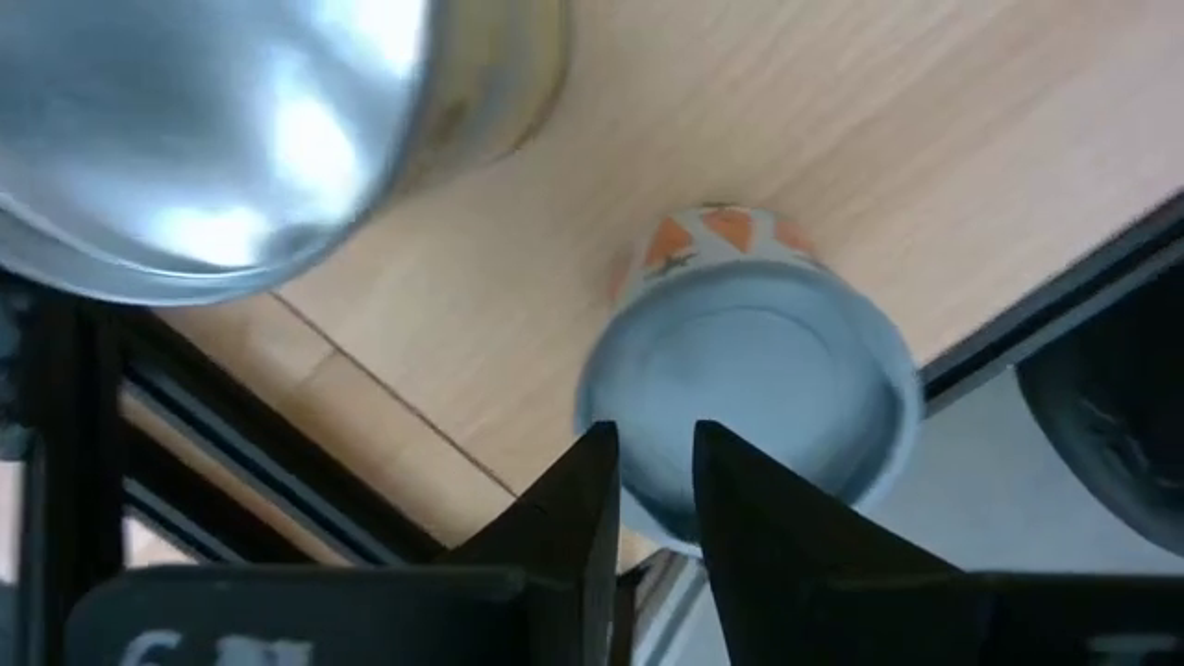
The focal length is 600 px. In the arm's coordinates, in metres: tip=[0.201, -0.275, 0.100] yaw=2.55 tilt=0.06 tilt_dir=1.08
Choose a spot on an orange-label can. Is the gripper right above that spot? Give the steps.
Orange-label can: at (750, 396)
Spot straight below the gripper: (647, 405)
Error right in the picture ≈ 0.021 m
Error up in the picture ≈ 0.002 m
Picture right, in the arm's axes = (cos(yaw), sin(yaw)) = (cos(2.55), sin(2.55)) = (-0.830, 0.558)
Picture up, in the arm's axes = (-sin(yaw), cos(yaw)) = (-0.558, -0.830)
Move = error right × picture right + error up × picture up = 0.021 × (-0.830, 0.558) + 0.002 × (-0.558, -0.830) = (-0.019, 0.010) m
Target = tip + move = (0.201, -0.275) + (-0.019, 0.010) = (0.182, -0.265) m
Length of the move = √((-0.019)² + 0.010²) = 0.021 m
Lined up (within 0.02 m)? 0.021 ≥ 0.02, so no
